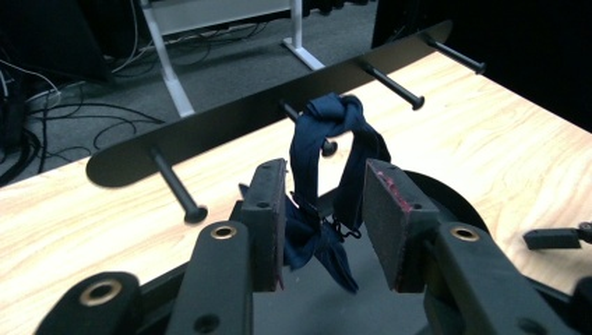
The spot at pixel x=152, y=165 further away than the spot at pixel x=98, y=103?
[1] Yes
[2] No
2
Is the spot at pixel x=455, y=130 farther from the camera than the spot at pixel x=92, y=62, or is it the other way around?
[1] the spot at pixel x=455, y=130
[2] the spot at pixel x=92, y=62
2
Which is closer: the spot at pixel x=7, y=140, the spot at pixel x=17, y=190?
[1] the spot at pixel x=17, y=190
[2] the spot at pixel x=7, y=140
1
The spot at pixel x=23, y=27 — depth?
[1] 2.3 m
[2] 1.3 m
2
